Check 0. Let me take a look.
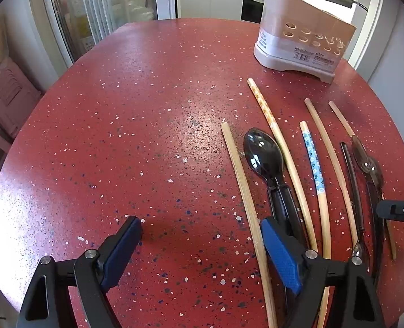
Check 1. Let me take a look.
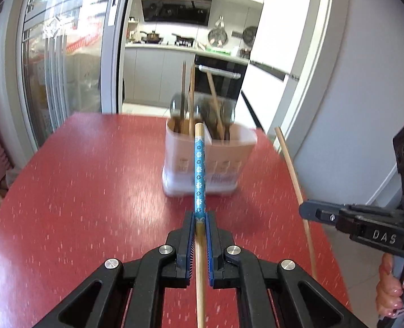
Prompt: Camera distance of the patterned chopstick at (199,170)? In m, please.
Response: 0.139 meters

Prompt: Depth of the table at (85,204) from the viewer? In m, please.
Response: 0.268 meters

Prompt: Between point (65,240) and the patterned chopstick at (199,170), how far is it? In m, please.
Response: 0.260 meters

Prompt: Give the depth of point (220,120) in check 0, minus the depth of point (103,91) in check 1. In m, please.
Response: -0.372 meters

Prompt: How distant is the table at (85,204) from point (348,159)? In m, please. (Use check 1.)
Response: 0.722 meters

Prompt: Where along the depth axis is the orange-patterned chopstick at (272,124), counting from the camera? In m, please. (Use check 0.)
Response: 0.160 meters

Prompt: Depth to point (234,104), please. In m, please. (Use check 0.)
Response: 0.179 meters

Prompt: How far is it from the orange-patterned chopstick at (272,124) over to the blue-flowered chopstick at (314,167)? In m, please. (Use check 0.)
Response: 0.058 meters

